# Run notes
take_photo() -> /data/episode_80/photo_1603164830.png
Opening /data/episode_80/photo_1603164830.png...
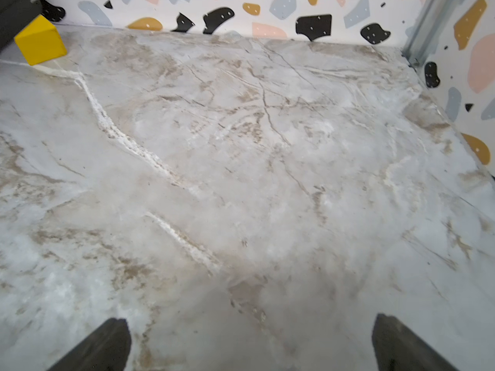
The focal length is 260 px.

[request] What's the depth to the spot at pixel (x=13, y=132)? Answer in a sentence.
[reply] The z-distance from the camera to the spot at pixel (x=13, y=132) is 9.3 in.
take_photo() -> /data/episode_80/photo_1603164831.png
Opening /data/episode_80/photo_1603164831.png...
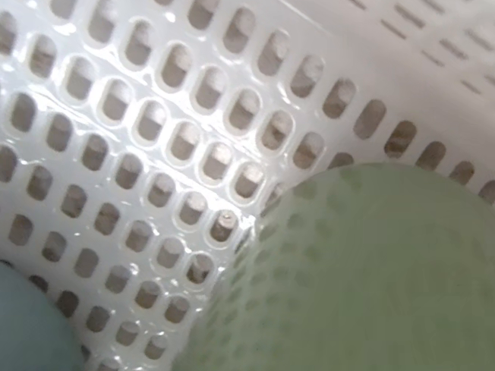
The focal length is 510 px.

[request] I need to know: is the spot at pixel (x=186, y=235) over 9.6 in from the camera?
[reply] No
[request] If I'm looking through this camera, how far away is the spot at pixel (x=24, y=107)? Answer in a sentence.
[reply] The picture puts the spot at pixel (x=24, y=107) at a depth of 5.9 in.
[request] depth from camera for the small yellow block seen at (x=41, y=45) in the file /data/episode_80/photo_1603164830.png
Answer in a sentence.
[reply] Along the camera's viewing axis, the small yellow block seen at (x=41, y=45) in the file /data/episode_80/photo_1603164830.png is 11.5 in out.
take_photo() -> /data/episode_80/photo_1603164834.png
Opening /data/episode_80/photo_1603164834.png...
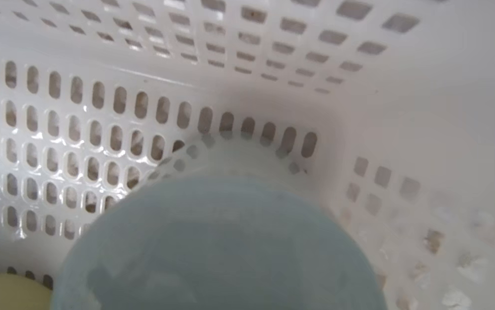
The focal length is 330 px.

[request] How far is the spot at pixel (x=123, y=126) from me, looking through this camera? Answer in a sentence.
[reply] The depth at the spot at pixel (x=123, y=126) is 5.9 in.
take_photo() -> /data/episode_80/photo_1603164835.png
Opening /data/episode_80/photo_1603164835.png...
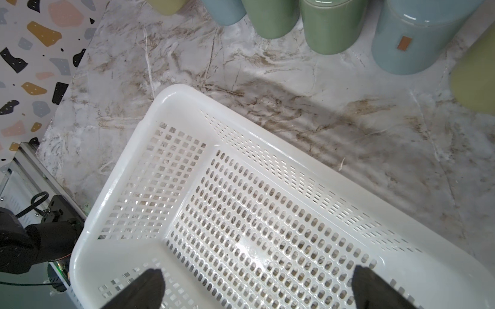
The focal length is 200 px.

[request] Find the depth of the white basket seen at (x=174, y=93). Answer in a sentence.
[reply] From where the picture was taken, the white basket seen at (x=174, y=93) is about 9.6 in away.
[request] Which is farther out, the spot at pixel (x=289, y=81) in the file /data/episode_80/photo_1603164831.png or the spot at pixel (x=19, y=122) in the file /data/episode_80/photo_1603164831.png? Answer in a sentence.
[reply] Of the spot at pixel (x=289, y=81) in the file /data/episode_80/photo_1603164831.png and the spot at pixel (x=19, y=122) in the file /data/episode_80/photo_1603164831.png, the camera is farther from the spot at pixel (x=19, y=122) in the file /data/episode_80/photo_1603164831.png.
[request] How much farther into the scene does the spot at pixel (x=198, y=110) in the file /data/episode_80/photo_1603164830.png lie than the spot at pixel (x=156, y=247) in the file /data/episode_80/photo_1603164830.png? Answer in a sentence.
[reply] The camera's distance to the spot at pixel (x=198, y=110) in the file /data/episode_80/photo_1603164830.png is greater than its distance to the spot at pixel (x=156, y=247) in the file /data/episode_80/photo_1603164830.png by 3.5 in.
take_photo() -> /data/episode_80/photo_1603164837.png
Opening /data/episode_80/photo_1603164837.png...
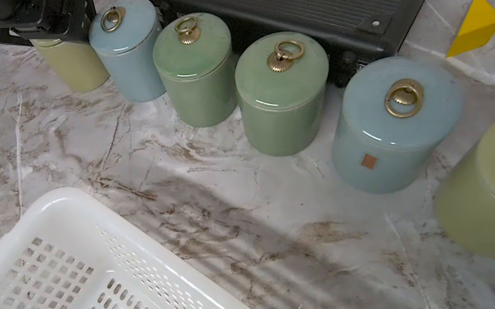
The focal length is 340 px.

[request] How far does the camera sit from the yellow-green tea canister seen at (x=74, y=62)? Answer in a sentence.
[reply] The distance from the camera to the yellow-green tea canister seen at (x=74, y=62) is 15.9 in.
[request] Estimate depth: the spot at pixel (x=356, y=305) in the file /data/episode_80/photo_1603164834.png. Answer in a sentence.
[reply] From where the picture was taken, the spot at pixel (x=356, y=305) in the file /data/episode_80/photo_1603164834.png is about 2.7 in away.
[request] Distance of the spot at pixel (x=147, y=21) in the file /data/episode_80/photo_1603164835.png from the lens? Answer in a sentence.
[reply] The spot at pixel (x=147, y=21) in the file /data/episode_80/photo_1603164835.png has a depth from the camera of 17.6 in.
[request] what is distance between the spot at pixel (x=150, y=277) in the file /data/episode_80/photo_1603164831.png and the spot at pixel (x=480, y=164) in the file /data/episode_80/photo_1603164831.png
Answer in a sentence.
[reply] In the real scene, the spot at pixel (x=150, y=277) in the file /data/episode_80/photo_1603164831.png and the spot at pixel (x=480, y=164) in the file /data/episode_80/photo_1603164831.png are separated by 3.9 in, point to point.
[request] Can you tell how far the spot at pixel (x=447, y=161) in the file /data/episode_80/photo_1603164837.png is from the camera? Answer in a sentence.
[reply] The distance between the camera and the spot at pixel (x=447, y=161) in the file /data/episode_80/photo_1603164837.png comes out to 14.2 in.
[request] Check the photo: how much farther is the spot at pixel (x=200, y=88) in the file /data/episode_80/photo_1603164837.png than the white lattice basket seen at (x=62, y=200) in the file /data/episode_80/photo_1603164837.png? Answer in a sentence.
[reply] The extra depth of the spot at pixel (x=200, y=88) in the file /data/episode_80/photo_1603164837.png over the white lattice basket seen at (x=62, y=200) in the file /data/episode_80/photo_1603164837.png is 3.4 in.
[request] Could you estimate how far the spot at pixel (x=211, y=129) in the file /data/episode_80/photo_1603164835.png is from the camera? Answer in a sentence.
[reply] The depth at the spot at pixel (x=211, y=129) in the file /data/episode_80/photo_1603164835.png is 11.3 in.
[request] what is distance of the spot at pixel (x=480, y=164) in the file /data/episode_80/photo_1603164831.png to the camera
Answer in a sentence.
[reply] The distance from the camera to the spot at pixel (x=480, y=164) in the file /data/episode_80/photo_1603164831.png is 4.9 in.
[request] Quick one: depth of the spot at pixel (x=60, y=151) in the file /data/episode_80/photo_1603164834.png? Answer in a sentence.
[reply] The depth of the spot at pixel (x=60, y=151) in the file /data/episode_80/photo_1603164834.png is 5.9 in.
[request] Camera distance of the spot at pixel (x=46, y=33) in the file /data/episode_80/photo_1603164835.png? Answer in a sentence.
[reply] The spot at pixel (x=46, y=33) in the file /data/episode_80/photo_1603164835.png sits 19.8 in from the camera.
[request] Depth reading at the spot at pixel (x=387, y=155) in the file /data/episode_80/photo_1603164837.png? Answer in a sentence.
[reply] The spot at pixel (x=387, y=155) in the file /data/episode_80/photo_1603164837.png is at a depth of 11.4 in.
